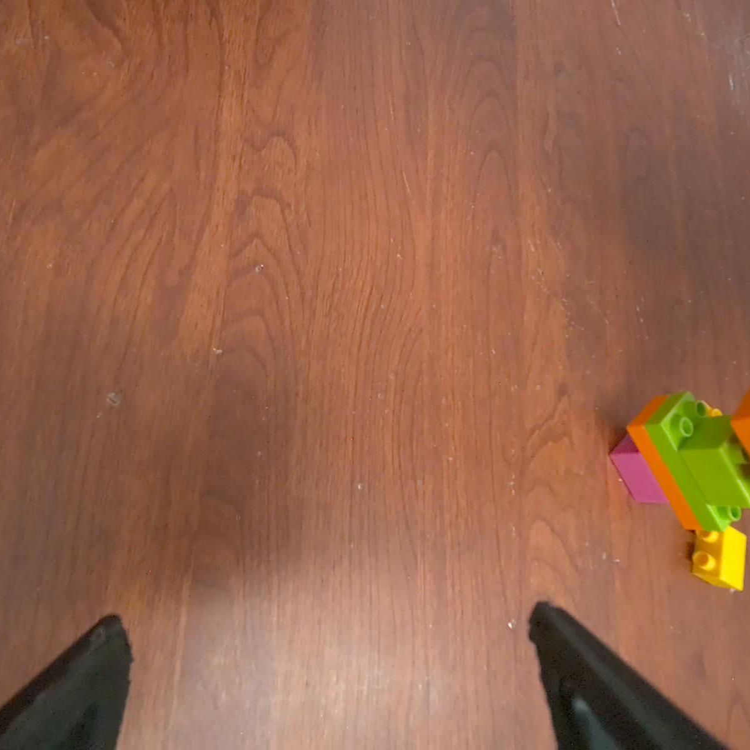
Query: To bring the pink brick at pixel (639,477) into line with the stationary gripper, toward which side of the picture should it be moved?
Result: Left
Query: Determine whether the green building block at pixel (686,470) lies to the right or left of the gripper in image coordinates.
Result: Right
